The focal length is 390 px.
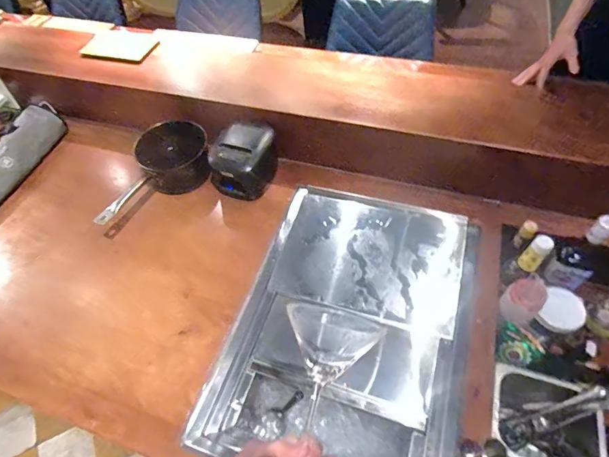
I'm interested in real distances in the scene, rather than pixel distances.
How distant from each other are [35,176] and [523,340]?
1273 millimetres

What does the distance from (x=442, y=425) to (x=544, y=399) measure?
0.705 ft

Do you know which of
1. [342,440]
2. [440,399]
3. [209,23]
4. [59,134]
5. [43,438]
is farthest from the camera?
[209,23]

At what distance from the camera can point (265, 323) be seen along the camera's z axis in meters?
0.789

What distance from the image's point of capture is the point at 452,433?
0.652m

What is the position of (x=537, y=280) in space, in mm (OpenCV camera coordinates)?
(414, 94, 725)

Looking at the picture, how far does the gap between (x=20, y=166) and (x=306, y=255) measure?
81.8cm

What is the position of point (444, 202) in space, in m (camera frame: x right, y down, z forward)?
(0.318, -0.059, 0.923)

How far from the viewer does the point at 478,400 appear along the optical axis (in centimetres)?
67.9

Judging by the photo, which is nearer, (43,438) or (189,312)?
(189,312)

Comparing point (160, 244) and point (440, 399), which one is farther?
point (160, 244)

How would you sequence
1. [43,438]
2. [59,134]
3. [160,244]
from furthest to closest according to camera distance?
[43,438], [59,134], [160,244]

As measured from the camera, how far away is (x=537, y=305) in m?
0.736

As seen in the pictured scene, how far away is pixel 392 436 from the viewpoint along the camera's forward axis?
0.782 meters

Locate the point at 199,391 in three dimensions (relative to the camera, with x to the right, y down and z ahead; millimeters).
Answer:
(-193, 300, 699)

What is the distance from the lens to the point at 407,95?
3.170 feet

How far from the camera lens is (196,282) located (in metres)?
0.851

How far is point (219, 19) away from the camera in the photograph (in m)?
1.585

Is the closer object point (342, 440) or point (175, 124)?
point (342, 440)

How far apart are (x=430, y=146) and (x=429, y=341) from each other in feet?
1.445

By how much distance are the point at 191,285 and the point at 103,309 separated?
0.186m

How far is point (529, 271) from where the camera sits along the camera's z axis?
760 millimetres

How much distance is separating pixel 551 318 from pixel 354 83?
0.674m
